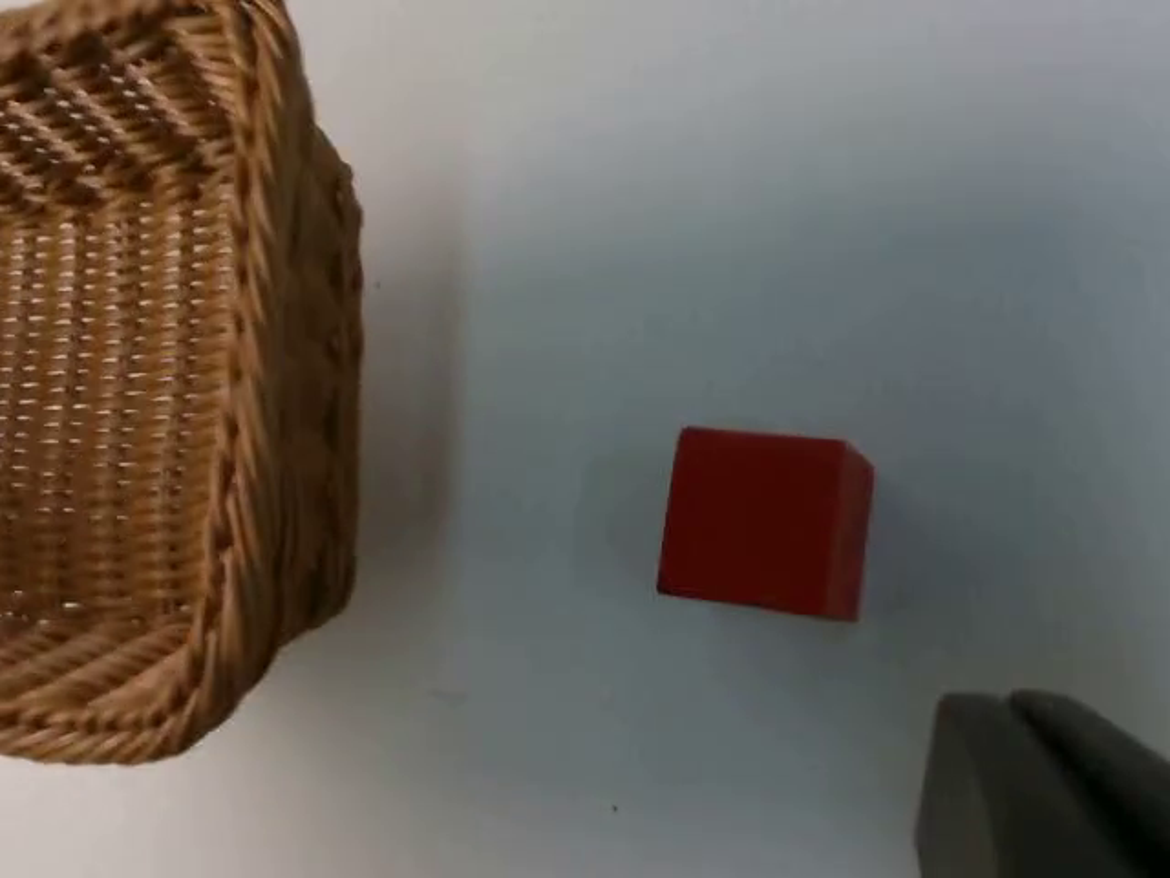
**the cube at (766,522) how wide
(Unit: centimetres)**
6

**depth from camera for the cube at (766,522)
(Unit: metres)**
0.32

